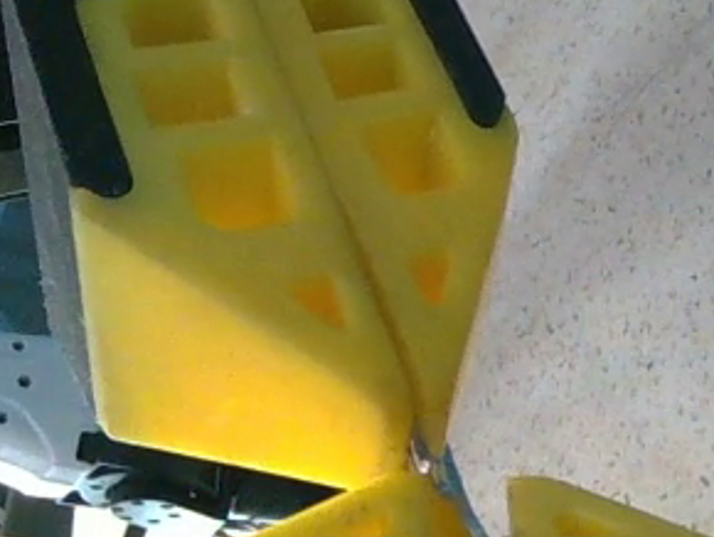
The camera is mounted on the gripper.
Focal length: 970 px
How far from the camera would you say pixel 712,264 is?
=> 30.7 cm
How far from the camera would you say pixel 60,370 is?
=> 47.6 cm
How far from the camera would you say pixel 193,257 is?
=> 9.4 cm
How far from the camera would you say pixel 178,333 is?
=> 9.8 cm
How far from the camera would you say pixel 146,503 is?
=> 48.9 cm
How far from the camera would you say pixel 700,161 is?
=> 32.2 cm
